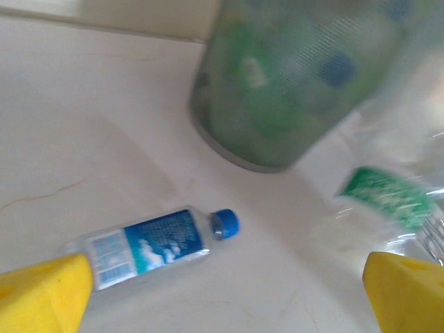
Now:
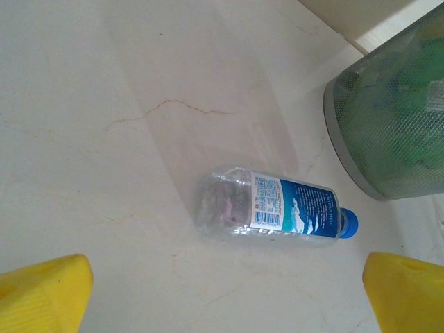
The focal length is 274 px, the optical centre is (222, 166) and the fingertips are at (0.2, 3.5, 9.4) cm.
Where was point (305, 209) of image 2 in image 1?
[158, 242]
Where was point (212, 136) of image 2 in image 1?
[67, 212]
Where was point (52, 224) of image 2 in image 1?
out of view
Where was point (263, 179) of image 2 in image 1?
[101, 239]
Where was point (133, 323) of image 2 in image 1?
out of view
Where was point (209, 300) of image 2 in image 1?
out of view
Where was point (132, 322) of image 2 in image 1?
out of view
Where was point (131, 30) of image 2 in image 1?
out of view
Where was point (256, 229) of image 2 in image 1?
[106, 288]
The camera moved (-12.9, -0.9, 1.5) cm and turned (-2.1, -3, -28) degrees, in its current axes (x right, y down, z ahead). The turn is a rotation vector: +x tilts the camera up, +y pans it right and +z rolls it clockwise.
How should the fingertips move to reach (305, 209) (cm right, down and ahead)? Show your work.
In image 1: (158, 242)
Lens distortion: small
Without the rotation = (158, 242) rotated by (2.1, 3, 28) degrees = (148, 196)
Disparity in x = 148 - 305 = -157 px
Pixels from centre = 148 - 222 = -74 px
Depth = (focal length · move right - pixels from centre · move ahead) / disparity = (274 · (-12.9) - (-74) · 1.5) / (-157) = (-3534.6 - (-111)) / (-157) = -3423.6 / (-157) = 21.8 cm
Right of the camera = (x - centre x) · depth / focal length = (305 - 222) · 21.8 / 274 = 6.6 cm
Down from the camera = (y - centre y) · depth / focal length = (209 - 166) · 21.8 / 274 = 3.4 cm
From the fingertips = (right, down, depth) - fingertips = (6.6, 3.4, 21.8) - (0.2, 3.5, 9.4) = (6.4, -0.1, 12.4) cm
Would closing now pinch that exact spot? no
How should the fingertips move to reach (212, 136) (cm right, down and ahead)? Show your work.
In image 1: (67, 212)
Lens distortion: small
Without the rotation = (67, 212) rotated by (2.1, 3, 28) degrees = (84, 129)
Disparity in x = 84 - 212 = -128 px
Pixels from centre = 84 - 222 = -138 px
Depth = (focal length · move right - pixels from centre · move ahead) / disparity = (274 · (-12.9) - (-138) · 1.5) / (-128) = (-3534.6 - (-207)) / (-128) = -3327.6 / (-128) = 26.0 cm
Right of the camera = (x - centre x) · depth / focal length = (212 - 222) · 26.0 / 274 = -0.9 cm
Down from the camera = (y - centre y) · depth / focal length = (136 - 166) · 26.0 / 274 = -2.8 cm
From the fingertips = (right, down, depth) - fingertips = (-0.9, -2.8, 26.0) - (0.2, 3.5, 9.4) = (-1.1, -6.3, 16.6) cm
Would closing now pinch that exact spot? no
